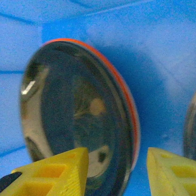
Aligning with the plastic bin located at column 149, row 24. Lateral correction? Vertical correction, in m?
Move 0.024 m to the right and 0.067 m up to align with the plastic bin located at column 149, row 24.

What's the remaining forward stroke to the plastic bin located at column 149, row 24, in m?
Roughly 0.066 m ahead of the tips.

